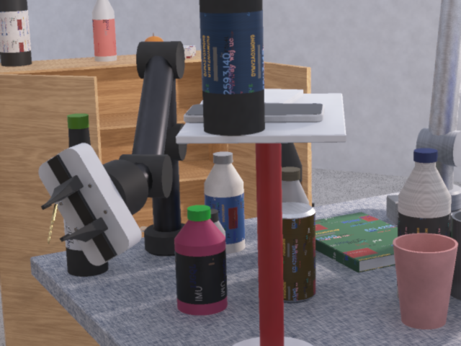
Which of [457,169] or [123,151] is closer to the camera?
[123,151]

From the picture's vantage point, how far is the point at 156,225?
1484 millimetres

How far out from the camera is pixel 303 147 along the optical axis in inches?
103.62

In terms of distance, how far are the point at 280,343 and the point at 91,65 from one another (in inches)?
69.81

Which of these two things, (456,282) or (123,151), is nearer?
(456,282)

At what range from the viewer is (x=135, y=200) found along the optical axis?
3.751 ft

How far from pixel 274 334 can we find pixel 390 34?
12.886ft

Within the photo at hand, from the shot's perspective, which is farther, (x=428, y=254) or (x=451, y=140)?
(x=451, y=140)

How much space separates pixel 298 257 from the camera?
4.123ft

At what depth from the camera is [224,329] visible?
119.9cm

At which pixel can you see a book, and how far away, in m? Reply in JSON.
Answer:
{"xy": [356, 241], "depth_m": 1.465}

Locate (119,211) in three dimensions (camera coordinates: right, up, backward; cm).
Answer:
(-12.6, -4.4, -109.6)

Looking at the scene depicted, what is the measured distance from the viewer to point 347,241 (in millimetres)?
1466

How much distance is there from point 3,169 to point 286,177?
1520mm

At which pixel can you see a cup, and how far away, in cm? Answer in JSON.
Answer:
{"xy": [424, 278], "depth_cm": 115.6}

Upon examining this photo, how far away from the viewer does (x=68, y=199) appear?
3.599ft

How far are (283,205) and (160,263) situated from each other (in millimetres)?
253

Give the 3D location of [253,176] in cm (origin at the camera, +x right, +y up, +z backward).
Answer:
(6.6, -1.2, -282.2)

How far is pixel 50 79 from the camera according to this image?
2.557 m
